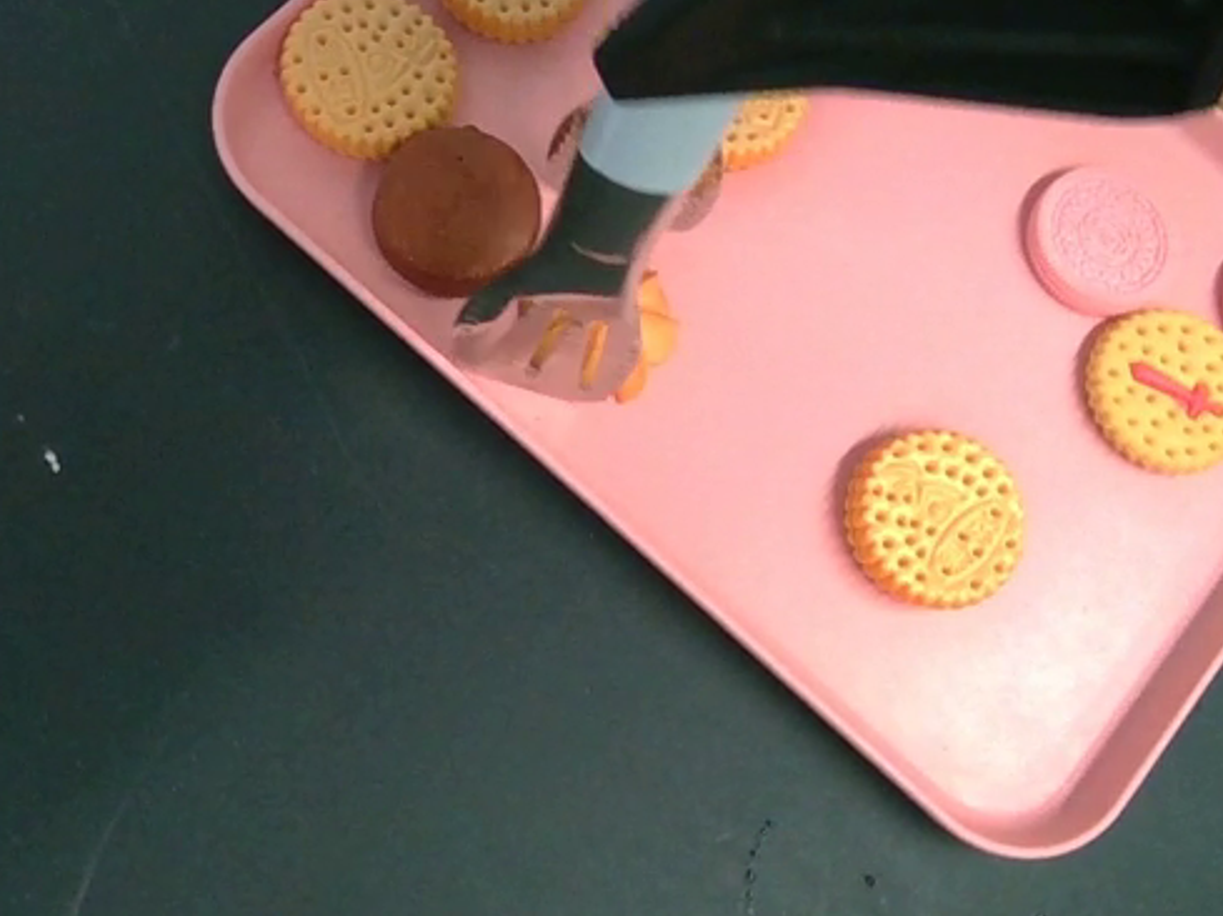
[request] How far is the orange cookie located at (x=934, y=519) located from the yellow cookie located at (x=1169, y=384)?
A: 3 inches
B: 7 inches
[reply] A
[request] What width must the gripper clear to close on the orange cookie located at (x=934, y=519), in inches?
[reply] 2 inches.
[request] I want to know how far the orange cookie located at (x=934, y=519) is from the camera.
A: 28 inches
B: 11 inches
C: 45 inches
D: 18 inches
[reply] B
